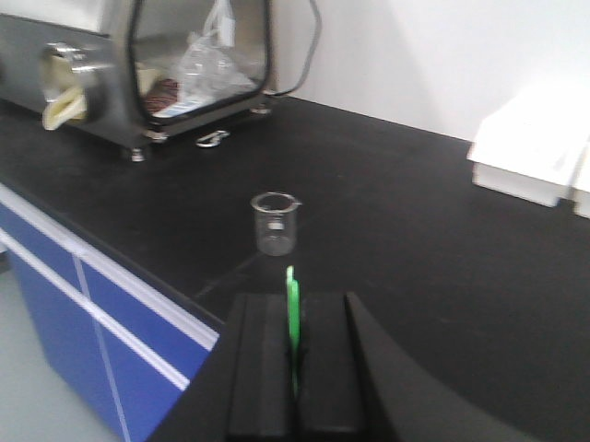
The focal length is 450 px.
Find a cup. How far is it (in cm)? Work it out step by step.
Location: (275, 207)
Opposite edges: (276, 192), (276, 255)
Size in the image = 255 - 192 = 63 px
Real size ≈ 8.7 cm
Distance = focal length * real size / size in the image = 450 * 8.7 / 63 = 62.1 cm
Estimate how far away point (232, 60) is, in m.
1.041
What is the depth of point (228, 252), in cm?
63.4
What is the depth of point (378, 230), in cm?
68.7
